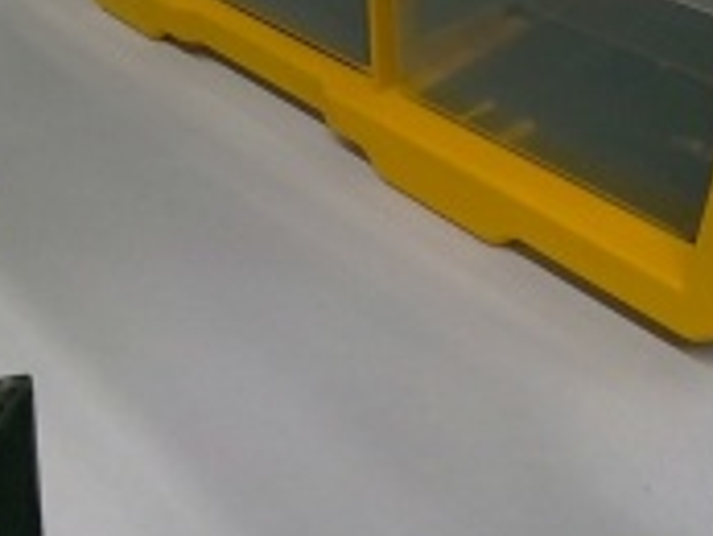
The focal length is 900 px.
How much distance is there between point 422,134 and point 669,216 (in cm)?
8.0

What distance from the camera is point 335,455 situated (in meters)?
0.222

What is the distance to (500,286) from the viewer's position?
263 millimetres

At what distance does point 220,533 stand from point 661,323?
124 millimetres

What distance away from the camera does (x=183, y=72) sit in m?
0.369

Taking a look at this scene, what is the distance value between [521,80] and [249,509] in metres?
0.138

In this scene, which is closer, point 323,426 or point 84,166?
point 323,426

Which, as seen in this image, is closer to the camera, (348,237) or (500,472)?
(500,472)

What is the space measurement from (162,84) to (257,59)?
4.8 cm

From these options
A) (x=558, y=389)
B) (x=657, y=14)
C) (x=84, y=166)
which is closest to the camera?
(x=657, y=14)

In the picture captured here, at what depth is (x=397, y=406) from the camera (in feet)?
0.763

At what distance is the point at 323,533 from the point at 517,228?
0.352 feet

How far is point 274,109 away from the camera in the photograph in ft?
1.125

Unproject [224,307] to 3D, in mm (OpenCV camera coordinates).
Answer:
(-40, 12, 265)

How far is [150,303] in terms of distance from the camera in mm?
268

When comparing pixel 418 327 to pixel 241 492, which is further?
pixel 418 327

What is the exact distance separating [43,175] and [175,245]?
0.071 m

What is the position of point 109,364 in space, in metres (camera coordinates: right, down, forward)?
(-0.071, 0.028, 0.250)

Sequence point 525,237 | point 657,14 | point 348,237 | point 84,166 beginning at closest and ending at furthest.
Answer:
point 657,14
point 525,237
point 348,237
point 84,166

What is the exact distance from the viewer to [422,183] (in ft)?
0.944

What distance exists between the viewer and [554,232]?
0.252m

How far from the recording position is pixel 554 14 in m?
0.237

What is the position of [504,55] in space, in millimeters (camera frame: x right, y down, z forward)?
(40, -58, 257)
